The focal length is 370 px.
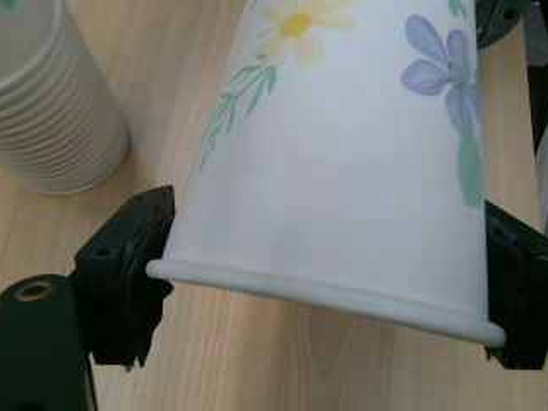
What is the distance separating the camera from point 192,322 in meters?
0.197

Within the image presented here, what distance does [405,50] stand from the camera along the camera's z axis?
6.7cm

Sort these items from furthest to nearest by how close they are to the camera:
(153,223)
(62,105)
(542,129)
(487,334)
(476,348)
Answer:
(542,129)
(476,348)
(62,105)
(153,223)
(487,334)

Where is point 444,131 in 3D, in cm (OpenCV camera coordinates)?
(3.0, -1.3, 6.6)

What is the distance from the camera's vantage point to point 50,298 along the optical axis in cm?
6.5

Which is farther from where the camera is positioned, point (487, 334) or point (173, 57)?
point (173, 57)

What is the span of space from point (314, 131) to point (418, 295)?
0.031m

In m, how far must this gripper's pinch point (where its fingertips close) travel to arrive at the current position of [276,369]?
0.117

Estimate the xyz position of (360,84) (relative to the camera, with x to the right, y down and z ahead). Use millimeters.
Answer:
(15, -21, 65)

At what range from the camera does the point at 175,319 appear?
19.7 centimetres

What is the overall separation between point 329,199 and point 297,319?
156mm

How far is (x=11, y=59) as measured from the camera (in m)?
0.124

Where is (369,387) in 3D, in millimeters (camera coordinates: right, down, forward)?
(50, 96, 196)

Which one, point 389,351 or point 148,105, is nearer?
point 389,351

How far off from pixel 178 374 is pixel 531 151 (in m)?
0.262

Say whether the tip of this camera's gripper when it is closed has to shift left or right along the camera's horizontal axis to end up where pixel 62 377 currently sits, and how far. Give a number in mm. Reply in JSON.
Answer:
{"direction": "left", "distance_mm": 36}

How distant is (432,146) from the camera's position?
65 millimetres

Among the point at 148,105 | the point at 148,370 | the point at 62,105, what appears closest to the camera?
the point at 62,105

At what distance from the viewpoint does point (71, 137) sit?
0.171 metres

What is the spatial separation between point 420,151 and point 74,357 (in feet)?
0.208

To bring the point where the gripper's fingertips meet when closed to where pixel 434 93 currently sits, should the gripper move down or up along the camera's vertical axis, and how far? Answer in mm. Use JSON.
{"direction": "up", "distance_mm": 22}

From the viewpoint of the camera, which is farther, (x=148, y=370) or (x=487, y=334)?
(x=148, y=370)

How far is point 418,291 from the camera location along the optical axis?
5.8cm

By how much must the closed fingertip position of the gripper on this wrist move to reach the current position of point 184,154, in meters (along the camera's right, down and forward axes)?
(-0.062, -0.033, 0.115)

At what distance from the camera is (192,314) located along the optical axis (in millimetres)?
198

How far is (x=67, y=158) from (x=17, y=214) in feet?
0.189

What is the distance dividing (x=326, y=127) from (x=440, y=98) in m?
0.022
